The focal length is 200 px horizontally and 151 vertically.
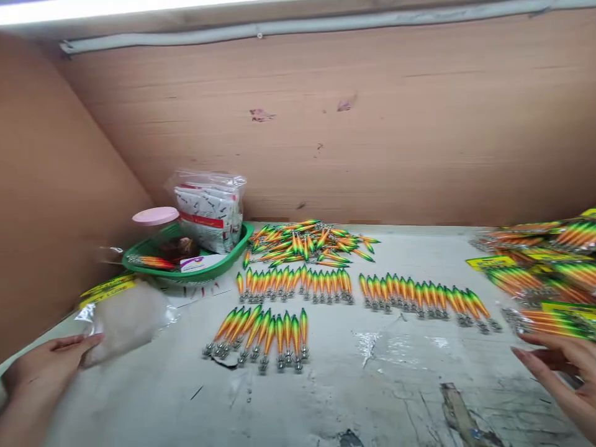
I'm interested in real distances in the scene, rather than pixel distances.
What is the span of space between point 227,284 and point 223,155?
0.41 metres

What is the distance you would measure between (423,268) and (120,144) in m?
0.84

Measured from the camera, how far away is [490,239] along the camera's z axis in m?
0.52

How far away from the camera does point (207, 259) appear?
1.732ft

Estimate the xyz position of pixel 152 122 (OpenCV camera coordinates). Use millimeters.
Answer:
(-315, -291, 427)

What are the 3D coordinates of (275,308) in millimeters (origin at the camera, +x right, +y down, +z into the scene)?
(-45, 230, 398)

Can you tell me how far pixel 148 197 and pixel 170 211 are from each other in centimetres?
24.9

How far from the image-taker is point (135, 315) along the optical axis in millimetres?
397

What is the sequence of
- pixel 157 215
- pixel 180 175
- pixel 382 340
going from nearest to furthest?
pixel 382 340
pixel 157 215
pixel 180 175

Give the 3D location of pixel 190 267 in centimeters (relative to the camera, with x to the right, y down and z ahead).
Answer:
(-26.9, 14.8, 49.2)

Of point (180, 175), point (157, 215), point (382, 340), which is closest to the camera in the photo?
point (382, 340)

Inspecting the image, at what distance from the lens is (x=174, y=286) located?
47.0cm

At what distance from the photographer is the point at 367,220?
23.06 inches

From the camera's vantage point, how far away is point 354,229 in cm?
60.4

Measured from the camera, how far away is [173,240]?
1.726ft

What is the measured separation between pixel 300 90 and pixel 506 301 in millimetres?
680

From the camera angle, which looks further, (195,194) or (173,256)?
(173,256)

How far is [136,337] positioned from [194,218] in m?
0.33

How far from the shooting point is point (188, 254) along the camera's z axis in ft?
1.75

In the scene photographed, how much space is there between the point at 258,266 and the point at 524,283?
597 millimetres

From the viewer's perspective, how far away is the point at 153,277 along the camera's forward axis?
1.624 ft

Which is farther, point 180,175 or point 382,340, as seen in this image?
point 180,175
